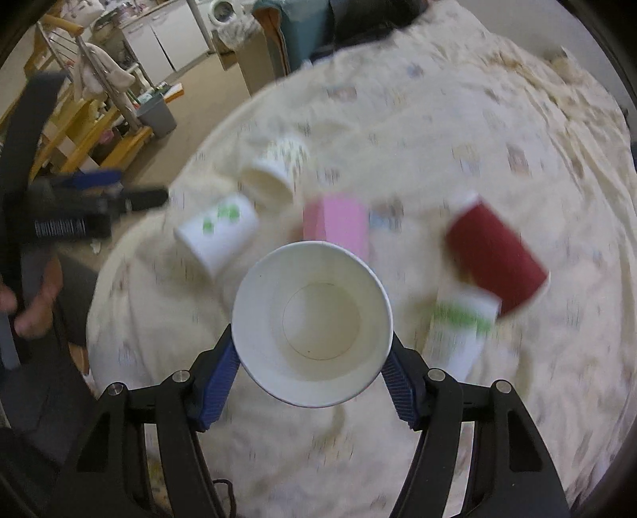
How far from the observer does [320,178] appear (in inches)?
11.94

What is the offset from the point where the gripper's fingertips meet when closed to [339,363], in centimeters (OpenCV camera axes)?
(1.3, 0.7, -2.8)

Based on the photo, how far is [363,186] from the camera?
29.2 cm

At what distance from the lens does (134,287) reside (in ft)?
0.79

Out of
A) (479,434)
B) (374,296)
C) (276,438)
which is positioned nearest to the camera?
(479,434)

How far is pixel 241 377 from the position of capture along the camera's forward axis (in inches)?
8.69

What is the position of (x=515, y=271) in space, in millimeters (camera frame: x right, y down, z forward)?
(196, 6, 170)

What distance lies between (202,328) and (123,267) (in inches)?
5.74

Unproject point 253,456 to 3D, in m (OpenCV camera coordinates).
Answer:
(-0.058, 0.201, 0.196)

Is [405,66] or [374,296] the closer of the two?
[374,296]

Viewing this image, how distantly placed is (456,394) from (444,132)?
0.40 meters

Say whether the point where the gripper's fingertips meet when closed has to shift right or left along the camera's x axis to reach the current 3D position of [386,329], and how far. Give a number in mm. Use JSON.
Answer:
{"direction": "right", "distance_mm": 30}

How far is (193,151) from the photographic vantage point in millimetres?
1075

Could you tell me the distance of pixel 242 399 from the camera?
21.6cm

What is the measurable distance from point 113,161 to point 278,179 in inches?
52.97

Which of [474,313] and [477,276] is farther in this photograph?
[477,276]

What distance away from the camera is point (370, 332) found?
0.10 m

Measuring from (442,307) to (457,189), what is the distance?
17.7 centimetres

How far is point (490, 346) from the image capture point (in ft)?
0.71

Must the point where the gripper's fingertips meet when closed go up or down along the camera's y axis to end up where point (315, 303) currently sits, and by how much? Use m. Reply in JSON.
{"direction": "up", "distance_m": 0.020}

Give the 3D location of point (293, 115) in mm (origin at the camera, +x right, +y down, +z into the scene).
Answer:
(-21, -213, 303)

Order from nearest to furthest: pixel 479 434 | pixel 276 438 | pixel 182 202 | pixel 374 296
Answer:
pixel 479 434, pixel 374 296, pixel 276 438, pixel 182 202

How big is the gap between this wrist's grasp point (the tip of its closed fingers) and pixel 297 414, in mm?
140

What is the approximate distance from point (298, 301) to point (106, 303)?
28.2 cm

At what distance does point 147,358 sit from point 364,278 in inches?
9.70

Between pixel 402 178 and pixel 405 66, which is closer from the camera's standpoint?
pixel 402 178

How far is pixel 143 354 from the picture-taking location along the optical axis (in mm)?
210
